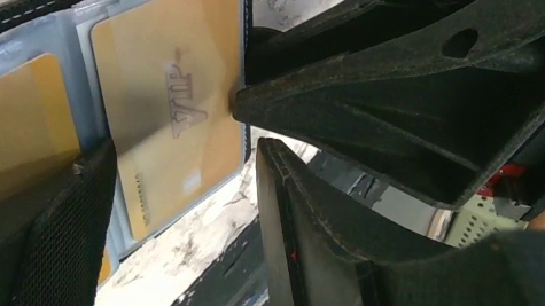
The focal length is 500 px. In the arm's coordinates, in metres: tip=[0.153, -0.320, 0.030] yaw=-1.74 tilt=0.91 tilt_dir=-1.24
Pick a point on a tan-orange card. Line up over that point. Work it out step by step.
Tan-orange card: pixel (166, 45)
Where the gripper would land: (155, 132)
Gap right in the image ≈ 0.005 m
Gap up in the image ≈ 0.027 m
Image right, in the arm's axes = (cos(yaw), sin(yaw)) = (cos(-1.74), sin(-1.74)) = (-0.168, -0.986)
Image up, in the arm's axes = (-sin(yaw), cos(yaw)) = (0.986, -0.168)
Move = gap right × image right + gap up × image up = 0.005 × (-0.168, -0.986) + 0.027 × (0.986, -0.168) = (0.026, -0.009) m
Goal = tip + move = (0.153, -0.320) + (0.026, -0.009) = (0.179, -0.329) m
Distance to move = √(0.026² + (-0.009)²) = 0.028 m
Lined up before the move (within 0.02 m)? 0.028 ≥ 0.02, so no
